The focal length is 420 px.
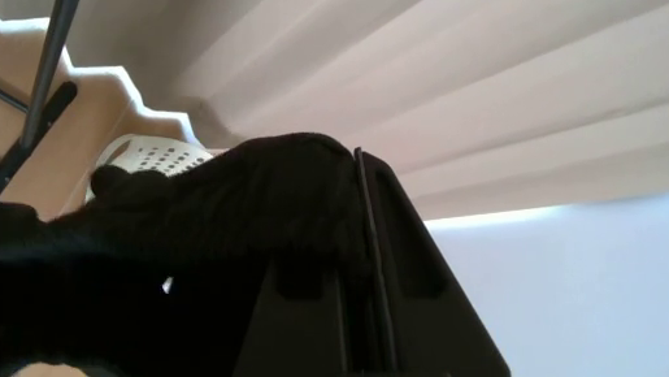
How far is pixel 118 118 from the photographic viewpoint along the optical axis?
1.068m

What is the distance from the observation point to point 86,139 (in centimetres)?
101.0

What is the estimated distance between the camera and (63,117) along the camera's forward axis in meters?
0.976

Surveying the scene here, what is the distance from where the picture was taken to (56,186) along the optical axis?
95.1 centimetres

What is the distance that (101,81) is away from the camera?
106.1cm
